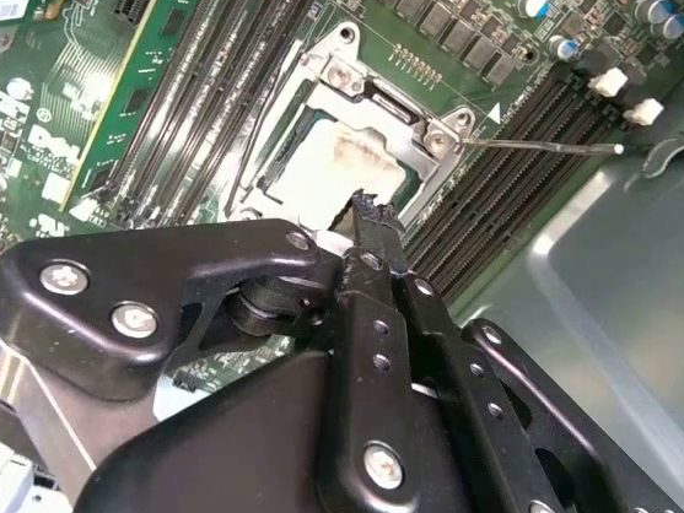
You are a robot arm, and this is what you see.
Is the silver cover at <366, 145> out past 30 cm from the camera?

no

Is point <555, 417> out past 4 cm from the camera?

yes

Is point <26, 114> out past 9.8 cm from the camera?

yes

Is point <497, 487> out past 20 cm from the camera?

no

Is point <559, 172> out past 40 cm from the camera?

no

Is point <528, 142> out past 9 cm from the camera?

yes

